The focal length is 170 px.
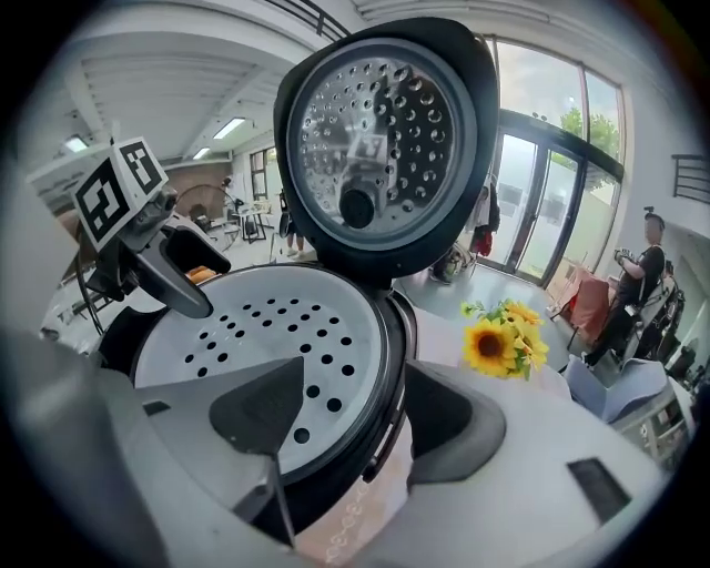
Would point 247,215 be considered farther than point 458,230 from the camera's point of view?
Yes

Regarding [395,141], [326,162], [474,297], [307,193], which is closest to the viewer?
[395,141]

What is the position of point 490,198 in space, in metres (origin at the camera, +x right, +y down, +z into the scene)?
(1.890, -1.149, 1.816)

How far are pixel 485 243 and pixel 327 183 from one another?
2.908 metres

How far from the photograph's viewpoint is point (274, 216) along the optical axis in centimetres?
464.2

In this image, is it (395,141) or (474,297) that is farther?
(474,297)

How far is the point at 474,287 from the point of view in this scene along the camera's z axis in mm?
2075

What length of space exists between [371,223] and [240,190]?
6.859 meters

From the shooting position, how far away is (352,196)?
7.04 inches

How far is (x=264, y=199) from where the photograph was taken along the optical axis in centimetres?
485.4

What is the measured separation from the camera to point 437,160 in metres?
0.114

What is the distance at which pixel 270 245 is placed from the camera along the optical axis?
3.621m

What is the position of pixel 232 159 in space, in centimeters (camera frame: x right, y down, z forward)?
(-436.5, -430.8, 436.0)

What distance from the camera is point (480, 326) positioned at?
0.726ft

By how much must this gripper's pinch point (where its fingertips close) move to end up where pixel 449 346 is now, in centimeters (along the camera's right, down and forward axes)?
(22.9, 10.3, 24.2)

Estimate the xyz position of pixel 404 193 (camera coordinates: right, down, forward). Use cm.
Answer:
(4.7, -8.4, 14.8)

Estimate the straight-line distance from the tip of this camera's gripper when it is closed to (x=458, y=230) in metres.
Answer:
0.137

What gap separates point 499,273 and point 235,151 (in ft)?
26.967

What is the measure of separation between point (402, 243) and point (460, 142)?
0.111 meters

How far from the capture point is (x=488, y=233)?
2094mm

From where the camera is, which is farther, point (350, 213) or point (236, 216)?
point (236, 216)

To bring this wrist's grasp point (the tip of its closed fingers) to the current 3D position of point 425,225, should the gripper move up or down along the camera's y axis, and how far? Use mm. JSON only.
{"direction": "up", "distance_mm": 104}

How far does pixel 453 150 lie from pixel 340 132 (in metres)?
0.122

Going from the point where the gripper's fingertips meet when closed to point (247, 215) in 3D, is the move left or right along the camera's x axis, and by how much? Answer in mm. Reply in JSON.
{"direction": "left", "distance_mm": 2741}

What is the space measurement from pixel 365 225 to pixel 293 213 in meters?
0.121

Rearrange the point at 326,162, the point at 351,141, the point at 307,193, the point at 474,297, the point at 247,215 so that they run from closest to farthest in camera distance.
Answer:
the point at 351,141 → the point at 326,162 → the point at 307,193 → the point at 474,297 → the point at 247,215

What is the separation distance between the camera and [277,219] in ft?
15.025
